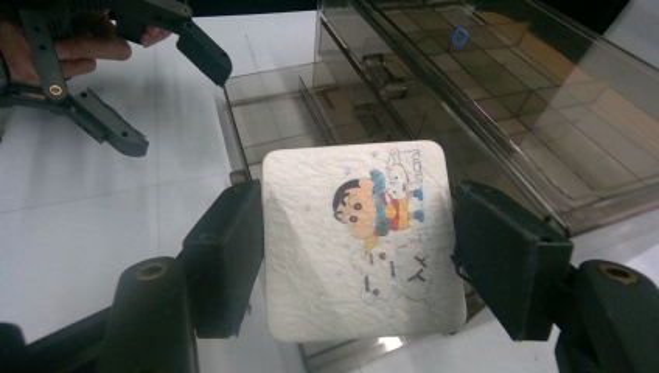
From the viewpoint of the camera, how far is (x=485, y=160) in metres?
0.130

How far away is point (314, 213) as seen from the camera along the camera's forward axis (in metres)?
0.087

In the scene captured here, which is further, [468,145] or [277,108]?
[277,108]

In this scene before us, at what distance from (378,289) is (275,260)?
0.088ft

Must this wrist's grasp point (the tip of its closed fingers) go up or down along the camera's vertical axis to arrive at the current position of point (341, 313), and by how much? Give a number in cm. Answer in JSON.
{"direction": "down", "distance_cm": 2.5}

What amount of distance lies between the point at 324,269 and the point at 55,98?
169 mm

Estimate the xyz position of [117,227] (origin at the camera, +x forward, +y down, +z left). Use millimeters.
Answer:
(208, 26, 131)

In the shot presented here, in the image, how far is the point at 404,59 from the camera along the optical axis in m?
0.165

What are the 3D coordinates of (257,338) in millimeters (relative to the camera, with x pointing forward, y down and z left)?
(172, 77, 37)

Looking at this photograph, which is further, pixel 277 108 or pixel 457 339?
pixel 277 108

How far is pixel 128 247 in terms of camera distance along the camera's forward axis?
0.654ft

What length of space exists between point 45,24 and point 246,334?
7.47 inches

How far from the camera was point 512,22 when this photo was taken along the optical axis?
0.794 ft

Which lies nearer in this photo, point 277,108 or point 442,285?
point 442,285

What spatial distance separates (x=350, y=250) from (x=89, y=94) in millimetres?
164

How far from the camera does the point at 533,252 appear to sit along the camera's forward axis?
2.55 inches

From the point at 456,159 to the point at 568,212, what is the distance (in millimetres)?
50

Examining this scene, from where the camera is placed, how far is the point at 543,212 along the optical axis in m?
0.108

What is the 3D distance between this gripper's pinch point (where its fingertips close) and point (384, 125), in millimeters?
96

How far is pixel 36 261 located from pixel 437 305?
8.69 inches

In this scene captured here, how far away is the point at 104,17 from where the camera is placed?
0.234 meters

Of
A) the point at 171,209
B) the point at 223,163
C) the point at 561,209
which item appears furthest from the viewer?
the point at 223,163

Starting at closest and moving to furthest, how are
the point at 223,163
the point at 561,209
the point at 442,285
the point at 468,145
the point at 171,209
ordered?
the point at 442,285
the point at 561,209
the point at 468,145
the point at 171,209
the point at 223,163

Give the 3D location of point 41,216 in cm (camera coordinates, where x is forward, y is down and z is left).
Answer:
(20.8, 1.9, 17.9)

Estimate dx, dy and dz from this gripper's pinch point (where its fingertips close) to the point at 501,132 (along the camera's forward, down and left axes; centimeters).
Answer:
(1.5, -2.7, -5.6)

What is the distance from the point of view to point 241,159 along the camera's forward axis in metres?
0.250

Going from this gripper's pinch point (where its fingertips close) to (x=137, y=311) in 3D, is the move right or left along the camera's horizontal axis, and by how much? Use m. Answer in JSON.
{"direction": "left", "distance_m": 0.041}
